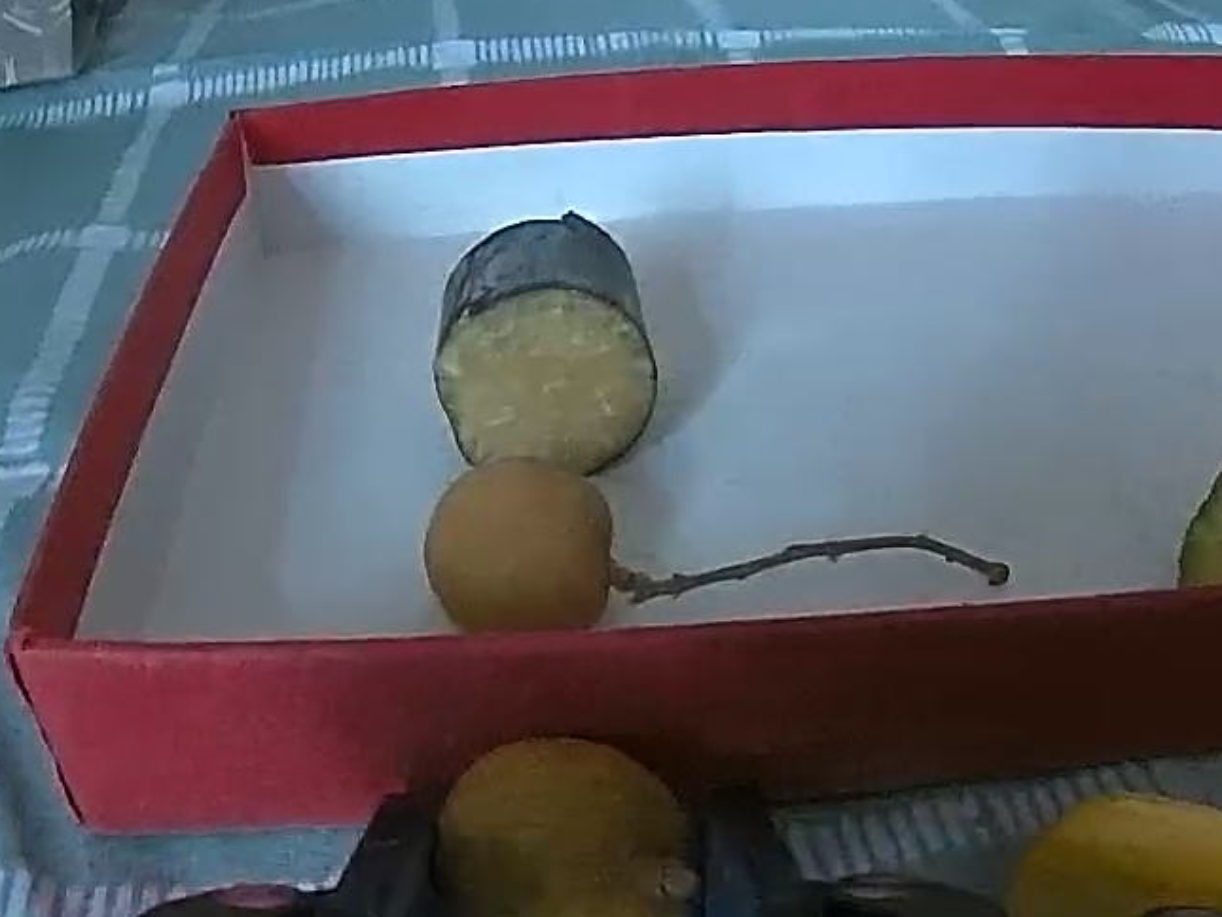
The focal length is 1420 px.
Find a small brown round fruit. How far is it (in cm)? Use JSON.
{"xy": [521, 533], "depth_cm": 19.3}
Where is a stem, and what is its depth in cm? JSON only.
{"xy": [817, 550], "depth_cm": 21.7}
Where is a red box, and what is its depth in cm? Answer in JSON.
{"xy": [184, 730], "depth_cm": 16.6}
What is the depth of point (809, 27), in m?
0.445
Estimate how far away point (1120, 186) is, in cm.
32.5
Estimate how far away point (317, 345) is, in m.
0.282
